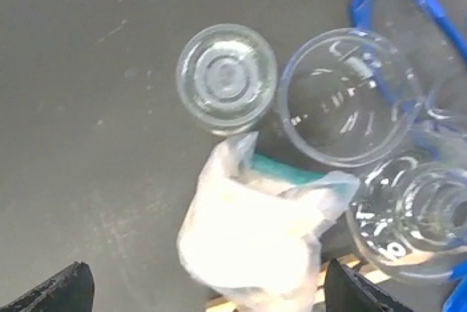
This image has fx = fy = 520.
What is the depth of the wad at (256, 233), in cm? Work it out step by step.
Real size ≈ 7.1 cm
Endpoints: (188, 209), (319, 256)
Size in pixels = √((319 - 188)² + (256 - 209)²) = 139 px
Depth = focal length · real size / size in pixels = 520 · 7.1 / 139 = 26.6 cm
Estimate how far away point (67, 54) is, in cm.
28.4
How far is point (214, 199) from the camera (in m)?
0.25
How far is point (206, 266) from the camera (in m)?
0.26
